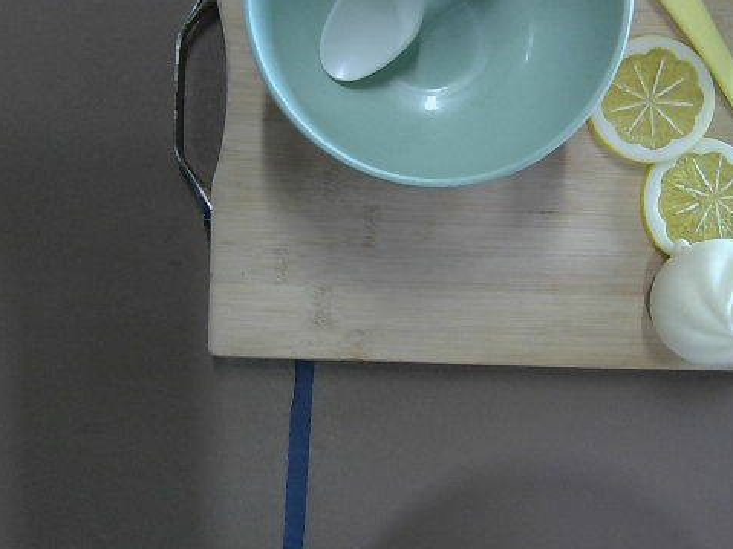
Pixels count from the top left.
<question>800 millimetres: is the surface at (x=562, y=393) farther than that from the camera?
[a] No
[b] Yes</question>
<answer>[a] No</answer>
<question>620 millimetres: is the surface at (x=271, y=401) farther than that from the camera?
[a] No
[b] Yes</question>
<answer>[a] No</answer>
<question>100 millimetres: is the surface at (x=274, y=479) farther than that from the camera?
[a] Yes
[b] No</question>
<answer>[a] Yes</answer>
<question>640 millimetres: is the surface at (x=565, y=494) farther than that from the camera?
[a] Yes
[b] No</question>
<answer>[b] No</answer>
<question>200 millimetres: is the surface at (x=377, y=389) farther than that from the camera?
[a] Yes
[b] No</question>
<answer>[a] Yes</answer>
